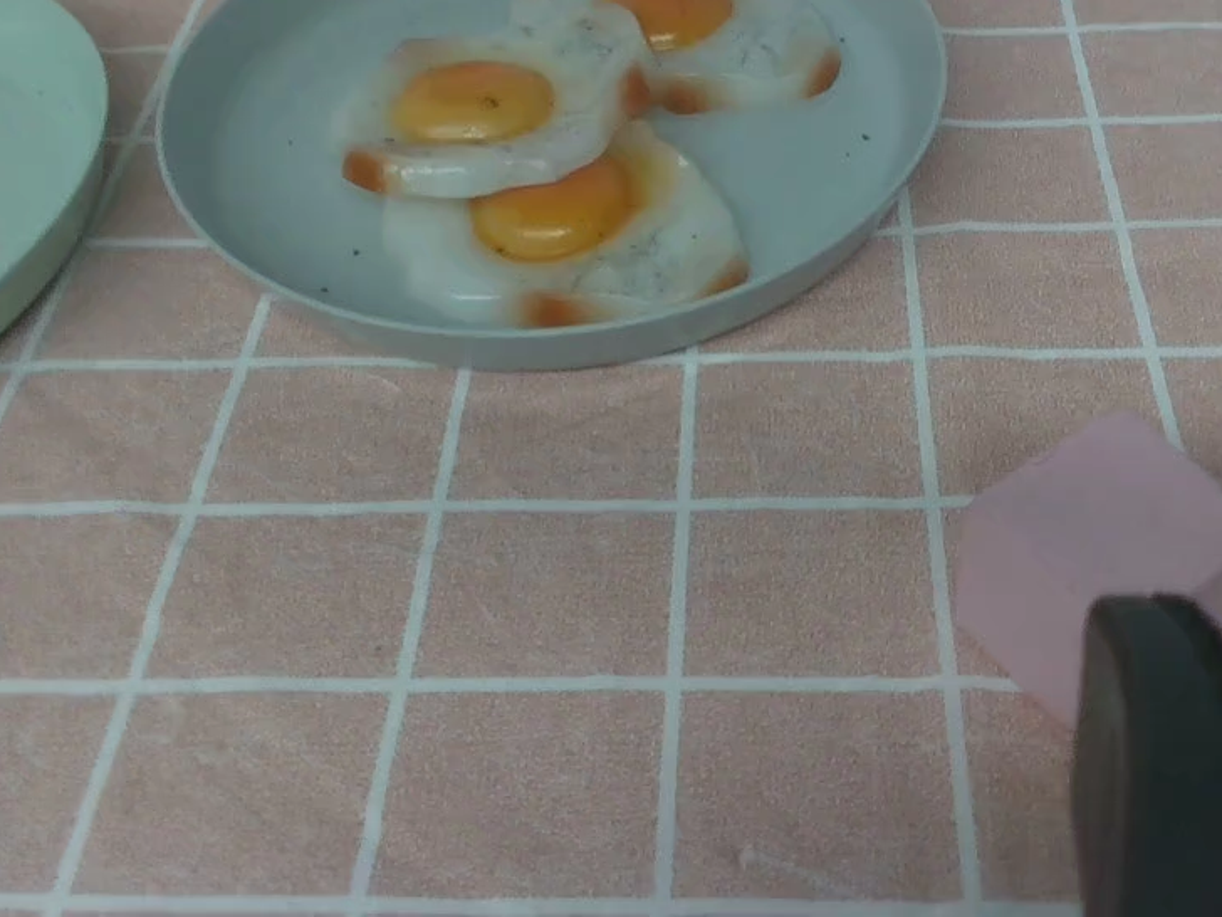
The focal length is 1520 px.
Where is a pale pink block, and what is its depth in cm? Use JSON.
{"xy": [1107, 519], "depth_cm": 23.9}
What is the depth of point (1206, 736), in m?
0.093
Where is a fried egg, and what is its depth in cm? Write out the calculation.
Location: (591, 247)
Edges: (410, 293), (717, 194)
Apparent size = √((717 - 410)² + (293 - 194)²) = 323 px
Real size ≈ 7.2 cm
Distance = focal length · real size / apparent size = 1520 · 7.2 / 323 = 33.9 cm
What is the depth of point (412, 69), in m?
0.379
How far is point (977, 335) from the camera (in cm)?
32.0
